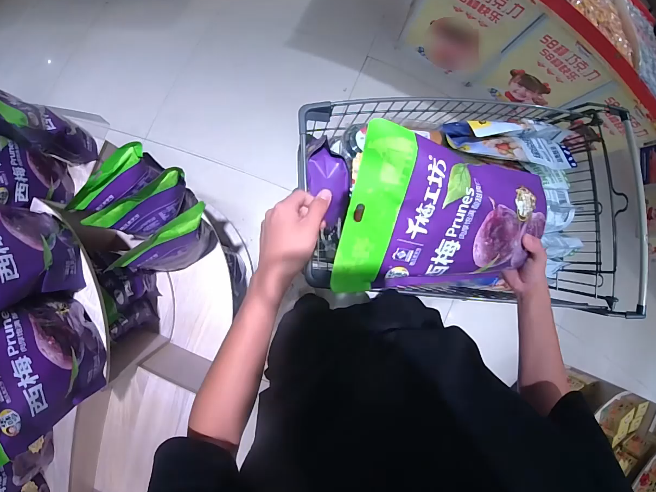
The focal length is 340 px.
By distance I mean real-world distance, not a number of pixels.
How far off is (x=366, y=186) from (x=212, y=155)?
108.8 cm

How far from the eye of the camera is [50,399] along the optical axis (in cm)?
25.4

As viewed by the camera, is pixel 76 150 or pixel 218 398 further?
pixel 76 150

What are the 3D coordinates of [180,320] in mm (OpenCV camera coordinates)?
(-356, 178, 736)

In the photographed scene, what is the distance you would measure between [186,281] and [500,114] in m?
0.841

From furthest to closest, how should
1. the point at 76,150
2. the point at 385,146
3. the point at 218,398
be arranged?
the point at 76,150
the point at 218,398
the point at 385,146

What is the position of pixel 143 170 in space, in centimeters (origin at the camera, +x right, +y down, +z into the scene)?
(-34.1, -15.2, 55.1)

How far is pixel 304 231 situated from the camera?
38.9 centimetres

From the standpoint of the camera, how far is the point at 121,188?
534 millimetres

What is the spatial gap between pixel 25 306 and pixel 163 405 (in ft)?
1.214

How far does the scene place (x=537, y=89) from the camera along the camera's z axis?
114.7cm

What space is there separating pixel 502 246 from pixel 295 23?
1.411 metres

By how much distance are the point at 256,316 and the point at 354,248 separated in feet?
0.447

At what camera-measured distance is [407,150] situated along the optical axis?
0.312 metres

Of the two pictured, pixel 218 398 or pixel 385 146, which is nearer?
pixel 385 146

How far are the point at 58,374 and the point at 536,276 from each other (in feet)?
2.129

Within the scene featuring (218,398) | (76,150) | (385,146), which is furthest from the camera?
(76,150)

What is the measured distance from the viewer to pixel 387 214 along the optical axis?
352 millimetres

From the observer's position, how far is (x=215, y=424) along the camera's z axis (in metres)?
0.332

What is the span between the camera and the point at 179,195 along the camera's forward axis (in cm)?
56.9

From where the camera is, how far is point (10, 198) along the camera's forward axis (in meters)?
0.339

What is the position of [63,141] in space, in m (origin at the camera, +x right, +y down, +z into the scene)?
(-0.436, -0.196, 0.414)
